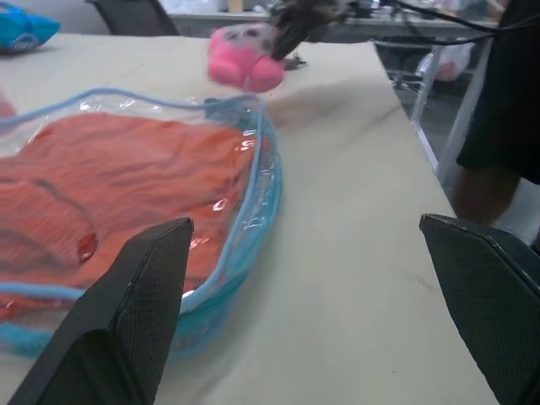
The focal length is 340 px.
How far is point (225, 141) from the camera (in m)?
0.255
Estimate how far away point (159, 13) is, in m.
0.980
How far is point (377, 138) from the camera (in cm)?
33.0
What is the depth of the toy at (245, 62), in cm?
33.0
